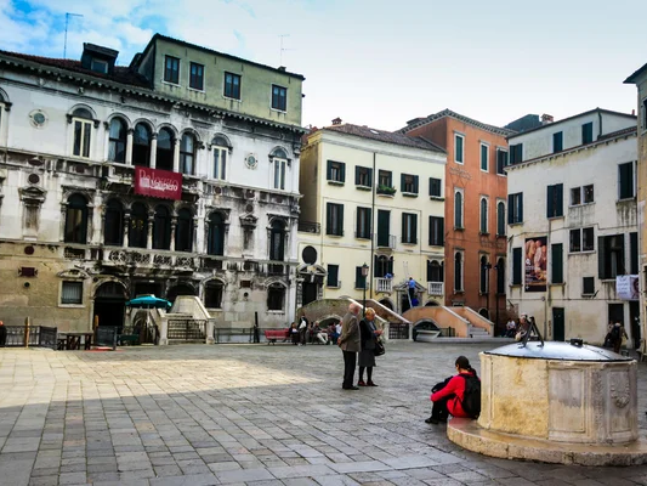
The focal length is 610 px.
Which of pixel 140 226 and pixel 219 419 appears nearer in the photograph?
pixel 219 419

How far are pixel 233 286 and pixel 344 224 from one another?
29.2 feet

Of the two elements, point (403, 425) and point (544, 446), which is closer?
point (544, 446)

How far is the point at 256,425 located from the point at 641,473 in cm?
441

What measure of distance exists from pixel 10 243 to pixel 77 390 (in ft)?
64.2

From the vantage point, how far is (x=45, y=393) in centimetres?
1031

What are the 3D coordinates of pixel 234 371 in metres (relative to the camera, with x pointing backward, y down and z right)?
(-14.77, 3.10, -2.14)

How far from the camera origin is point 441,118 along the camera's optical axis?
43.9 metres

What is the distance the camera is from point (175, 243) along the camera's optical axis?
32.4 meters

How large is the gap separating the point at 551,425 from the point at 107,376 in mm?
9837

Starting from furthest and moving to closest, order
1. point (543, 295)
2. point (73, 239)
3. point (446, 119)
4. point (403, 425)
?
point (446, 119) > point (543, 295) > point (73, 239) > point (403, 425)

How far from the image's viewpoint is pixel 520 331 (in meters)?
28.3

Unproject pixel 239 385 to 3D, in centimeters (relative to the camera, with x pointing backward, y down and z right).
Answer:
(-1192, 278, -163)

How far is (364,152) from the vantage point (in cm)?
4003

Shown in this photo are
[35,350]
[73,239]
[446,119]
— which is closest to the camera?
[35,350]

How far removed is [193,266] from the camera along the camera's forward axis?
32.3m

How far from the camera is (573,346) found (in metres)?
6.74

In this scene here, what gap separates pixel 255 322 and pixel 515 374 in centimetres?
2778

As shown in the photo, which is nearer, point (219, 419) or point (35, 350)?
point (219, 419)

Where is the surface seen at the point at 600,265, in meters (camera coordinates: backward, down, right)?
(-31.30, 1.16, 14.28)

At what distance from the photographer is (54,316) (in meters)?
28.3

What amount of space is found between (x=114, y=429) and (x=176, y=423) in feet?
2.62

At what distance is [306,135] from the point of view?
4120cm
